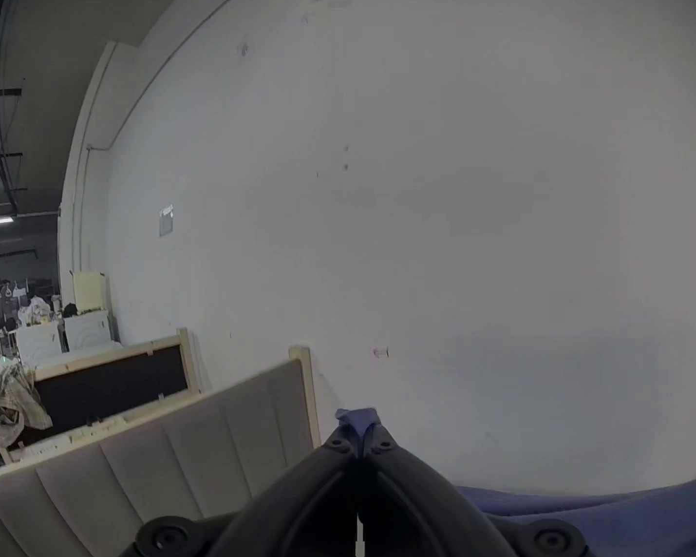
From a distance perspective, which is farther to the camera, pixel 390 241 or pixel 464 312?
pixel 390 241

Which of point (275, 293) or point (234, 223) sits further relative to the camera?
point (234, 223)

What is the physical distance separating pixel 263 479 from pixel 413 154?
39.21 inches

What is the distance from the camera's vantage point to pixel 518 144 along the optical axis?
53.0 centimetres

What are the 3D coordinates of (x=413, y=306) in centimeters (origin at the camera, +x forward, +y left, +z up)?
(70.1, -16.9, -7.2)

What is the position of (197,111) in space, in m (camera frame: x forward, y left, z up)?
(1.280, 0.873, 0.982)

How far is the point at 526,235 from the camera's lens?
1.779 ft

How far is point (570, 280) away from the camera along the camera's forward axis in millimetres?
491

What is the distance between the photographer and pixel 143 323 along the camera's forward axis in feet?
6.050

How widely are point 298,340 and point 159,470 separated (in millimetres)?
599

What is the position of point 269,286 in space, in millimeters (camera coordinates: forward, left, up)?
(976, 285, -27)

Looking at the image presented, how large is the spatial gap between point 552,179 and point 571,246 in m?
0.161

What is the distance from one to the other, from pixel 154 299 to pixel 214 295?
0.868 metres

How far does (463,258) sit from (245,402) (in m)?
0.658

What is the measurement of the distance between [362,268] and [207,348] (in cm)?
97.2

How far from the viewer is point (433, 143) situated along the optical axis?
0.643 metres

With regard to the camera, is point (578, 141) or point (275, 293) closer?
point (578, 141)

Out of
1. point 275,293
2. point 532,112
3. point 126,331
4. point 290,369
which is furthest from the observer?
point 126,331

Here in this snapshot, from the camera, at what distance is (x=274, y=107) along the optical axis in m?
0.932

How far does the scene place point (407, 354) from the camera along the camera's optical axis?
2.347 ft

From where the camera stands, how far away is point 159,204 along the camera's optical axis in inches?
59.96

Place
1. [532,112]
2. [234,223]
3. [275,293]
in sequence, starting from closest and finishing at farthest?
[532,112] < [275,293] < [234,223]

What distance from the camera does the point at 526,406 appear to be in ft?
1.788
